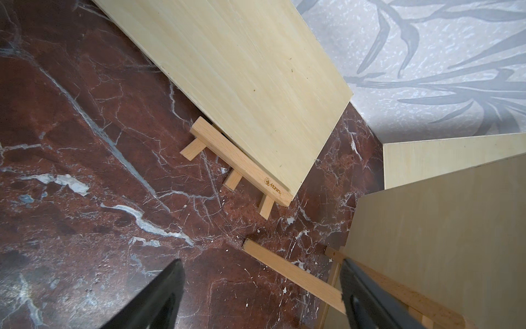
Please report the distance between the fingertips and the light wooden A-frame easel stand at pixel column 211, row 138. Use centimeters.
Something like 20.1 cm.
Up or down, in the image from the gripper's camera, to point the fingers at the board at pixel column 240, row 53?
Go up.
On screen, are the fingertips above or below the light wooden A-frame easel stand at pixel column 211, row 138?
The fingertips appear below the light wooden A-frame easel stand at pixel column 211, row 138 in the photo.
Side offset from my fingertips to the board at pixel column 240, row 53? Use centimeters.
That's 3.6 cm left.
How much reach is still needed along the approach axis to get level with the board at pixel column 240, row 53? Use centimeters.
The board at pixel column 240, row 53 is 29.7 cm ahead.
